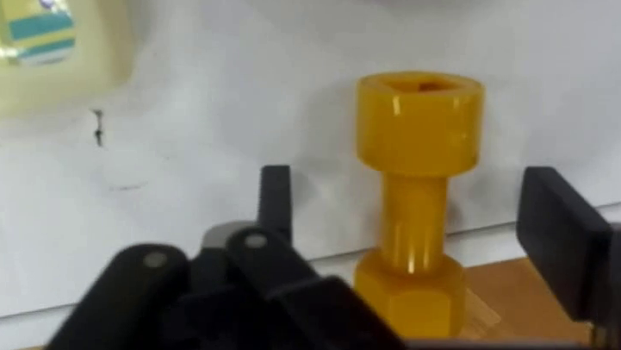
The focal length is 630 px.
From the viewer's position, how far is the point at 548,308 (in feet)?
1.029

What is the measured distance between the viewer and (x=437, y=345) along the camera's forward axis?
10.1cm

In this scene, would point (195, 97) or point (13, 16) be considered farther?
point (195, 97)

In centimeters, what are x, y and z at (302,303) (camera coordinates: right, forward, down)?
(-0.1, 9.8, 1.9)

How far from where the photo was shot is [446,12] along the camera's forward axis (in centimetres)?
15.7

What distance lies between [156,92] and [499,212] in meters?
0.099

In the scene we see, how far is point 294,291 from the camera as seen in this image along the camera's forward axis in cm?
10.1

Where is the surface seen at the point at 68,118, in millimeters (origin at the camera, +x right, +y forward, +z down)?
(-64, 164, -15)

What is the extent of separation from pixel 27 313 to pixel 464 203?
0.424ft

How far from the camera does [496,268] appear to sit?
1.002 ft

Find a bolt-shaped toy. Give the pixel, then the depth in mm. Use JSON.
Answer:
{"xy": [416, 227], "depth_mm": 153}

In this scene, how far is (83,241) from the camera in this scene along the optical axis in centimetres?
17.8

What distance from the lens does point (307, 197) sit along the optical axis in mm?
175

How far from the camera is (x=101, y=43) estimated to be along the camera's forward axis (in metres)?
0.133

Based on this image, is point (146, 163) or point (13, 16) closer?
point (13, 16)

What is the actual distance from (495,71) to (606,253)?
0.187 feet

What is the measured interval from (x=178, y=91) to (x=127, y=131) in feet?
0.059

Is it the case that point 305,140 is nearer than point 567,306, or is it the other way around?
point 567,306
